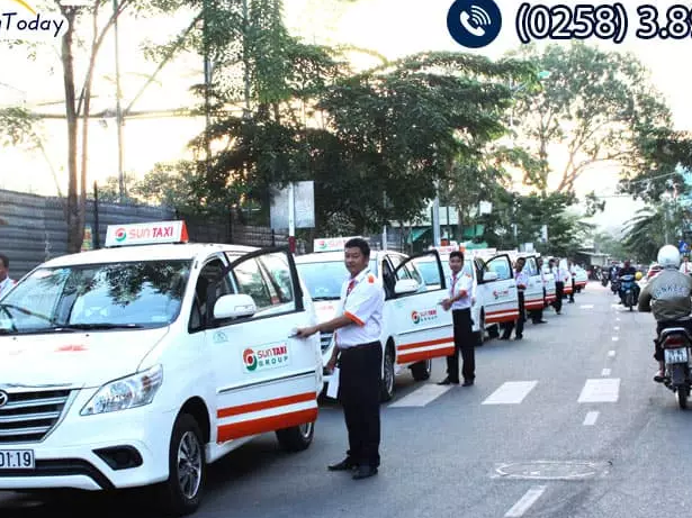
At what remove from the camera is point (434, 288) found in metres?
15.8

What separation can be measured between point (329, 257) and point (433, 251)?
7.02ft

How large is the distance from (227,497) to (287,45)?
1337cm

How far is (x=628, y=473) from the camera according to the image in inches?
341

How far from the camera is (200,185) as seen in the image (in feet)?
78.3

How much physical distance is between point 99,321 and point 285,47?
40.4 ft

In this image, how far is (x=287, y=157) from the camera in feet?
74.2

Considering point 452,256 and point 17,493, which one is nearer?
point 17,493

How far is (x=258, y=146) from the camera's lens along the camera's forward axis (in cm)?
2293

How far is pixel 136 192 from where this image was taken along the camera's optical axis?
4221cm

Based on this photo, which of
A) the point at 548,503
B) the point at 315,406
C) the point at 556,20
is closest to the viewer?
the point at 548,503

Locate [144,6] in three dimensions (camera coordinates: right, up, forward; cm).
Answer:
(-246, 309, 1383)

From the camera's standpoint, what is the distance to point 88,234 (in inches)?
663

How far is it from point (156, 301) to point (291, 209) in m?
12.9

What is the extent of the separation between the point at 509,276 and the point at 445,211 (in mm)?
21701

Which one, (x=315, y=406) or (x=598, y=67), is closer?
(x=315, y=406)

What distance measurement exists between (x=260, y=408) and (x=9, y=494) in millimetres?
2114

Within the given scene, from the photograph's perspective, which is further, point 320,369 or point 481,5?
point 481,5

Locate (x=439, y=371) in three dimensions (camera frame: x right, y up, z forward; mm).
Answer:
(1550, -1867, 18615)

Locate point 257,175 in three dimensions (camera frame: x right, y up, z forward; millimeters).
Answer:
(-1805, 1692, 22945)

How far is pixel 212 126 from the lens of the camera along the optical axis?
23.5 meters

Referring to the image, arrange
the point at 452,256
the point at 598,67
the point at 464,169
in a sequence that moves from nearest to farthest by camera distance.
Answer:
the point at 452,256 → the point at 464,169 → the point at 598,67

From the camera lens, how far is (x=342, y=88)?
2421cm
